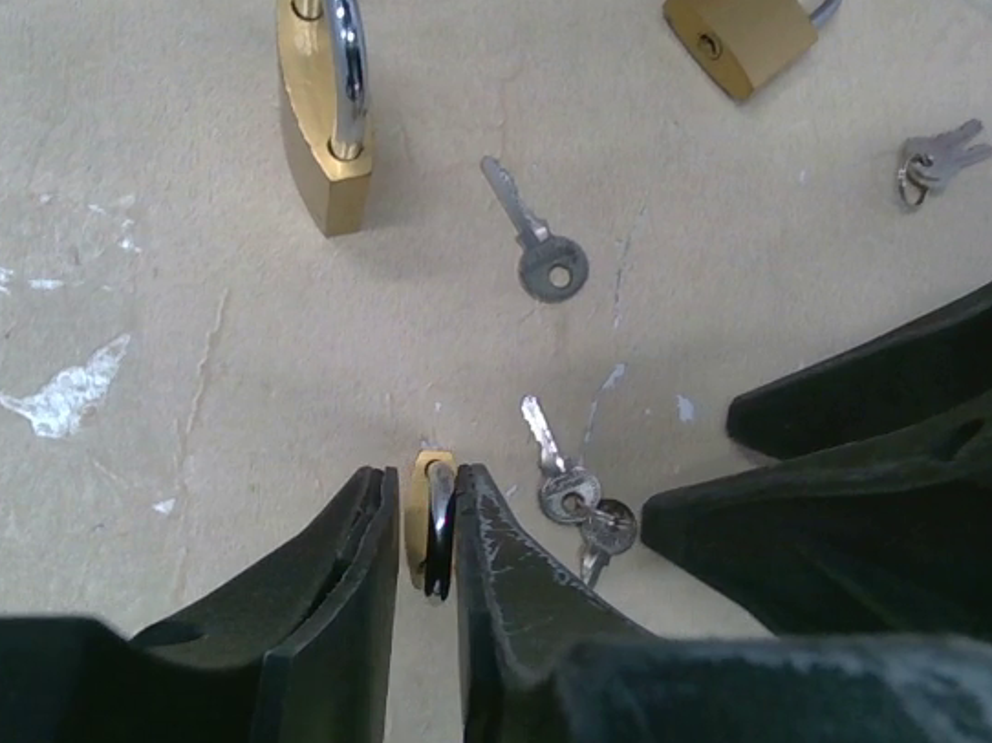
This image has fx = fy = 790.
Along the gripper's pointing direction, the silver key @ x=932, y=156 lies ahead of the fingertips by 0.128 metres.
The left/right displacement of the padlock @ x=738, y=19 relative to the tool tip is 0.085 metres right.
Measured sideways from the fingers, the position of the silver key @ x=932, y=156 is 0.153 metres right.
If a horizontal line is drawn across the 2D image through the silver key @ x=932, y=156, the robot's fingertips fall below it.
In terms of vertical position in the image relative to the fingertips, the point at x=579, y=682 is further down.
